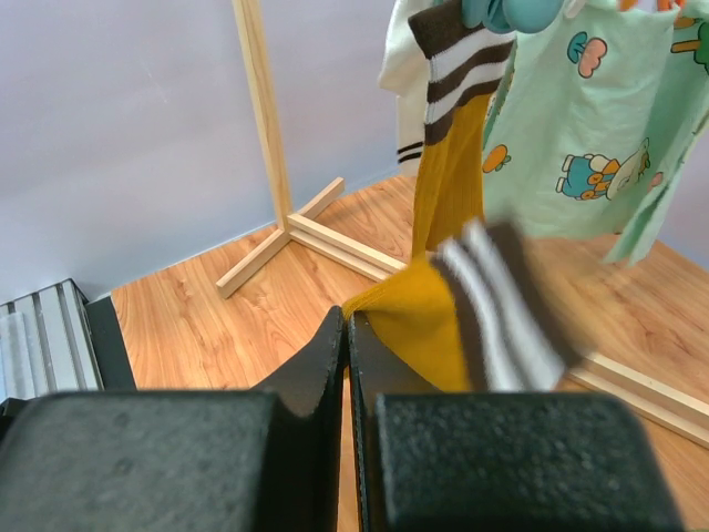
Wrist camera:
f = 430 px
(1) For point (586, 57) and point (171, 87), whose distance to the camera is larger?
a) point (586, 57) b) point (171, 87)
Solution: b
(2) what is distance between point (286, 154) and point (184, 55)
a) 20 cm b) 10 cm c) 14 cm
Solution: a
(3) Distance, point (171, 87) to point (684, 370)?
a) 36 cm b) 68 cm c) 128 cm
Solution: b
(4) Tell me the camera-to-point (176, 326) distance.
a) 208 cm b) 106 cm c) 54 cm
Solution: c
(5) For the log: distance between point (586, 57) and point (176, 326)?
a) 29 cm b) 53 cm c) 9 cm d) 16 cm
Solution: b
